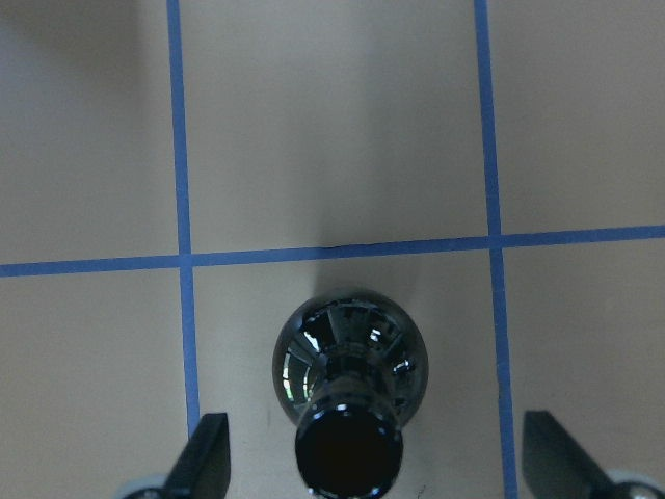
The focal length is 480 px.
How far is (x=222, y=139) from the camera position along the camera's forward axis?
0.376m

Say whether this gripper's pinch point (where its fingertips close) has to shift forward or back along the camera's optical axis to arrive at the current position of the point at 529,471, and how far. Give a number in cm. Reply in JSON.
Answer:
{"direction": "back", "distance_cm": 1.9}

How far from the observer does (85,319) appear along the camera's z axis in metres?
0.377

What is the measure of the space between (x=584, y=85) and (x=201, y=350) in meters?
0.359

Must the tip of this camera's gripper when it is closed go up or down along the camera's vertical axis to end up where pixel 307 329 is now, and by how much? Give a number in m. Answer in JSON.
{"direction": "up", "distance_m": 0.023}

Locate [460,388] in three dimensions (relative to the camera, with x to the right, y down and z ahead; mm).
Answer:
(94, 107, 367)

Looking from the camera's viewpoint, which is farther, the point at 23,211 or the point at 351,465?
the point at 23,211

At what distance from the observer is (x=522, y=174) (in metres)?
0.368

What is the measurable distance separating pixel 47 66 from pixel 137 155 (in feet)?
0.339

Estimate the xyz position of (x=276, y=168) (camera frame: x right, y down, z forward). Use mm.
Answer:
(-47, -62, 374)

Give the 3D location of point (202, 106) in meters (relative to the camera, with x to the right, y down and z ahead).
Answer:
(-0.106, -0.111, 0.376)

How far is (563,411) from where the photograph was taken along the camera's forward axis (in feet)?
1.195

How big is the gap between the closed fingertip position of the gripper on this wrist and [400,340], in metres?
0.058

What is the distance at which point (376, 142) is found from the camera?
372 mm

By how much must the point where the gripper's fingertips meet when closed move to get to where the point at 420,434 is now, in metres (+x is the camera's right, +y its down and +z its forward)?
(0.052, 0.083, 0.207)

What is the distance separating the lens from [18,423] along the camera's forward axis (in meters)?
0.378

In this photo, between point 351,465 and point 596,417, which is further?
point 596,417

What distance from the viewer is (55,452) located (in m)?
0.376

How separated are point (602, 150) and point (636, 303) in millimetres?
119

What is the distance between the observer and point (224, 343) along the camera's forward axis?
1.225 feet

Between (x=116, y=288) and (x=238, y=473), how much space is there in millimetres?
172

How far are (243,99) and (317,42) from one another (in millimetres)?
73

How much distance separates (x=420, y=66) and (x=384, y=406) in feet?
1.018

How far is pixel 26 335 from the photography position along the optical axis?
378 mm

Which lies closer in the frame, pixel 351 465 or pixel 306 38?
pixel 351 465
